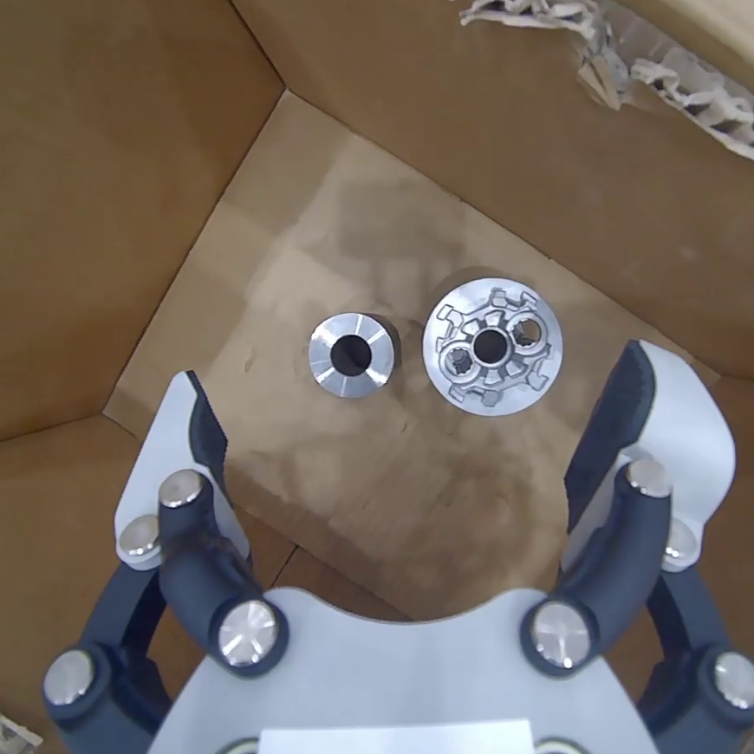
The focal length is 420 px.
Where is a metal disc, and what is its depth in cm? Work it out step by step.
Location: (350, 347)
Endpoints: (308, 355), (394, 355)
Size in pixels = 394 − 308 = 86 px
Real size ≈ 3.7 cm
Distance from the camera = focal length × real size / size in pixels = 420 × 3.7 / 86 = 18.1 cm
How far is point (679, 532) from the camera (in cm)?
7.2
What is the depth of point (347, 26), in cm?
12.2
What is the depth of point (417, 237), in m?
0.22
